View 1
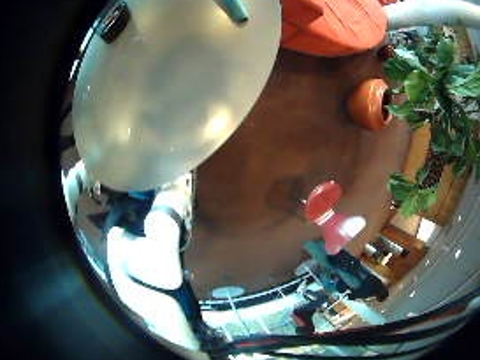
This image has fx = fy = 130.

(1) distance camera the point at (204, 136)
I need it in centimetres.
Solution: around 34.6 cm
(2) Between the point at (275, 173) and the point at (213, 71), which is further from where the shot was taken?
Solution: the point at (275, 173)
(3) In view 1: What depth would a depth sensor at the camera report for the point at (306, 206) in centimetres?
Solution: around 104.9 cm
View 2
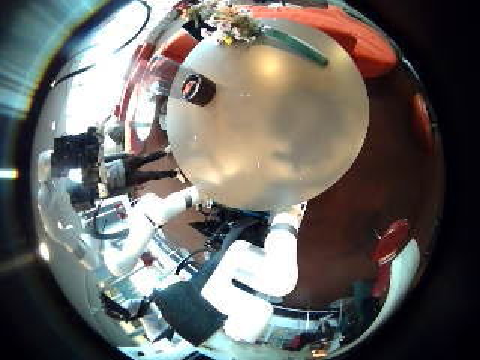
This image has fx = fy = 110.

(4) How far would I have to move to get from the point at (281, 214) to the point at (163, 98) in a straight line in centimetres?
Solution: around 237.3 cm
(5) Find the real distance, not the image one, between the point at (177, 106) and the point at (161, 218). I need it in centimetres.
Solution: around 53.7 cm
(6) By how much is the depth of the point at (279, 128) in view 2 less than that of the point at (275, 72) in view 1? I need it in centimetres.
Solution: 57.3 cm
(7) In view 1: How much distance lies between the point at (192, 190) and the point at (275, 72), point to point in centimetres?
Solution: around 110.6 cm
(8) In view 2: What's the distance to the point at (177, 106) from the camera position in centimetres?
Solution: around 49.0 cm
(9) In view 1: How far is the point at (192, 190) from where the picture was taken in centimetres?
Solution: around 51.0 cm
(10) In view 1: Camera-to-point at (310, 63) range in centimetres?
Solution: around 83.9 cm
